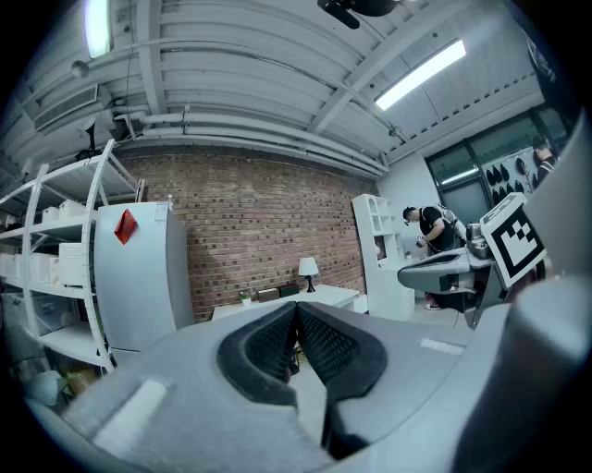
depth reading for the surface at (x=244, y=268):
1.34 m.
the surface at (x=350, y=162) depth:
2.10 m.
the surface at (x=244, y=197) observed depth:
1.47 m.
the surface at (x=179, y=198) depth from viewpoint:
1.15 m.
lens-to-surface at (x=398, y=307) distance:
1.53 m.
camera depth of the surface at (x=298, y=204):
1.77 m.
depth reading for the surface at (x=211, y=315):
1.10 m.
